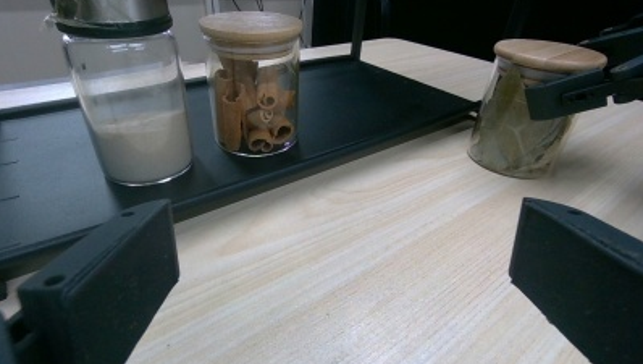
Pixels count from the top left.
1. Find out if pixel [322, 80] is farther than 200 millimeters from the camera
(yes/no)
Yes.
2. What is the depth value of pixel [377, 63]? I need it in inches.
19.8 inches.
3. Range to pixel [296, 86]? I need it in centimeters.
24.3 centimeters.
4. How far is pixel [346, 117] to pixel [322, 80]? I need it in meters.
0.108 meters.
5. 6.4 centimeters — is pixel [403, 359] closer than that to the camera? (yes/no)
No.
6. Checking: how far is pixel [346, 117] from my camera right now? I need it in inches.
12.1 inches.
